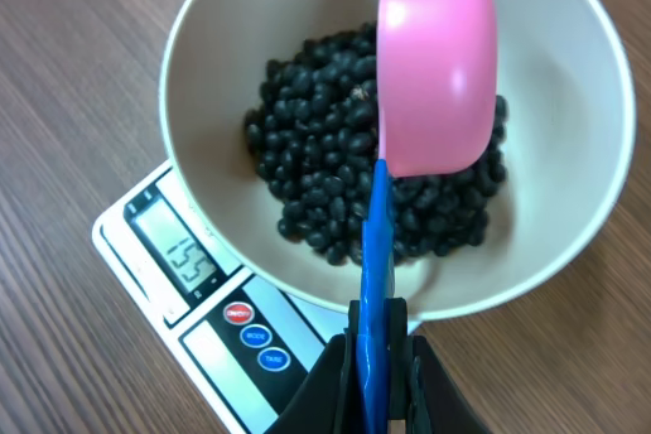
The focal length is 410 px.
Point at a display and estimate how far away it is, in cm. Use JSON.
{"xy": [179, 250], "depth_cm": 21.0}
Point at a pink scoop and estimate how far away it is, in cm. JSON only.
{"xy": [438, 38], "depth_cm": 11.3}
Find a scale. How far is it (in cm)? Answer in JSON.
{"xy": [244, 334], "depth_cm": 20.0}
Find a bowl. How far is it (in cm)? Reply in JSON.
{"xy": [247, 19], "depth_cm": 17.4}
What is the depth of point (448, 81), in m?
0.117
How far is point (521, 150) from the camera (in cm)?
20.1
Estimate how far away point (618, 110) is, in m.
0.148
